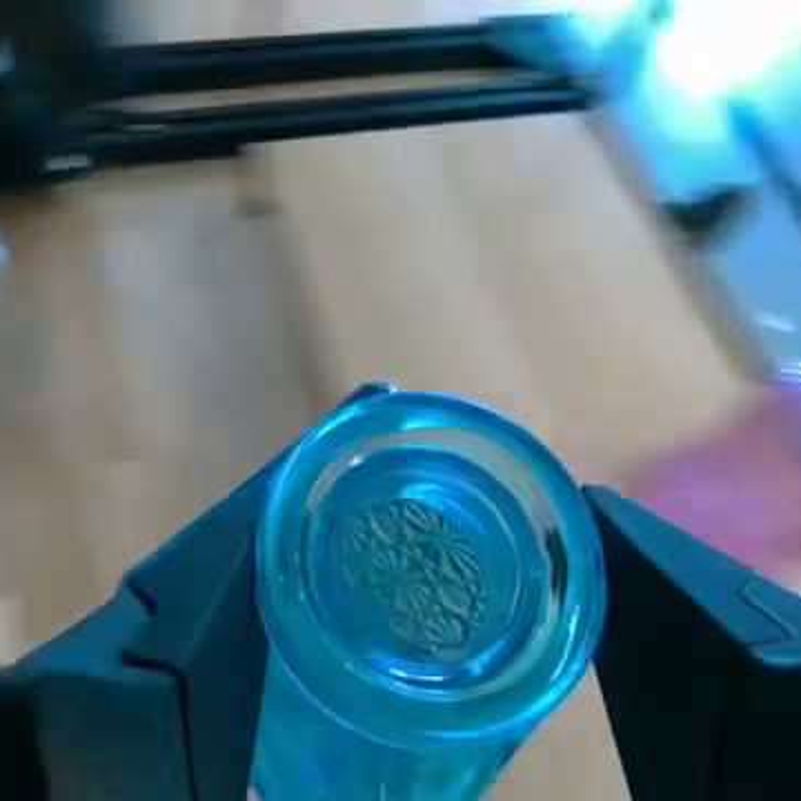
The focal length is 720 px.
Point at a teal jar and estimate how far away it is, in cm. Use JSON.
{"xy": [432, 557], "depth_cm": 8.9}
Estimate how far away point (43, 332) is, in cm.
34.6
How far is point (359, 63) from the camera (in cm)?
44.0
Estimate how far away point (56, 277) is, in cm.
36.1
